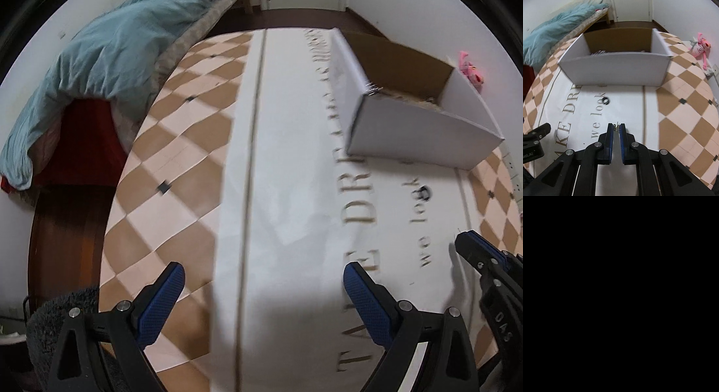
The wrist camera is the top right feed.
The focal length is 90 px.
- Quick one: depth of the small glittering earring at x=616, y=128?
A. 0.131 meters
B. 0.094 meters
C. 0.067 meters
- A.
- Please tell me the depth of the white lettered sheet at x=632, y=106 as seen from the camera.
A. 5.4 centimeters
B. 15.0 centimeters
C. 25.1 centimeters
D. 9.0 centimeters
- B.
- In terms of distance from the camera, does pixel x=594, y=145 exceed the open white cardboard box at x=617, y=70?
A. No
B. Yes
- A.
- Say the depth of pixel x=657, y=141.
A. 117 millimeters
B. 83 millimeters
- A.
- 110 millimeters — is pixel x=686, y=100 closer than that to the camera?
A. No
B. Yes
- A.
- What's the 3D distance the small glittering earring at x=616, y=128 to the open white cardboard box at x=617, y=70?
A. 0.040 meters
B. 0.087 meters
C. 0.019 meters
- B.
